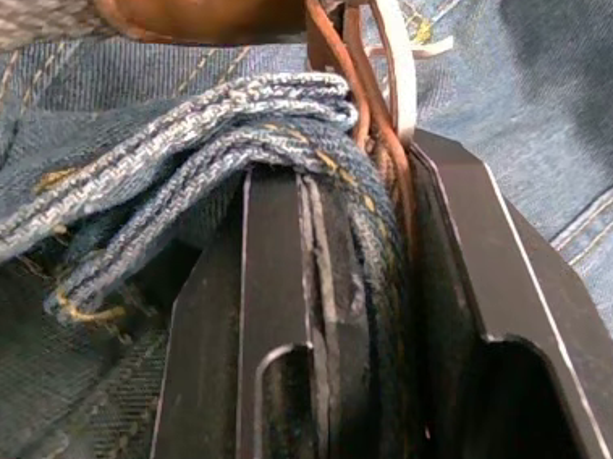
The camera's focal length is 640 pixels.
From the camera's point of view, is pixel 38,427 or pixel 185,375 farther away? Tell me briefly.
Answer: My answer is pixel 38,427.
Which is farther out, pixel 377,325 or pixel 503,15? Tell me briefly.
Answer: My answer is pixel 503,15.
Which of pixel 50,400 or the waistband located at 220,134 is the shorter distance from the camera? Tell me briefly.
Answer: That would be the waistband located at 220,134.
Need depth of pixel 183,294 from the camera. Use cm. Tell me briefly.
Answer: That's 6.6 cm.
